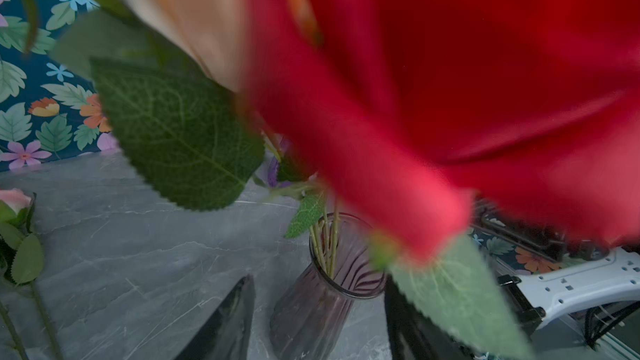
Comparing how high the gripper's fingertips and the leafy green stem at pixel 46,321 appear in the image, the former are higher.
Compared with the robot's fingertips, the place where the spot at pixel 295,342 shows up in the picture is lower.
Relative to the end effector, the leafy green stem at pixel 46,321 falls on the left.
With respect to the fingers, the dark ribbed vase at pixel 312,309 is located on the left.
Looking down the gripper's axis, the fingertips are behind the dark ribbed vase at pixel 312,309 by 12 cm.
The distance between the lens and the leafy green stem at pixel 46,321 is 29 cm.
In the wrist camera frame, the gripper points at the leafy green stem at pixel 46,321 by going down.
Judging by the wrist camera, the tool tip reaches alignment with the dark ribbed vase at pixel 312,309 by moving down.
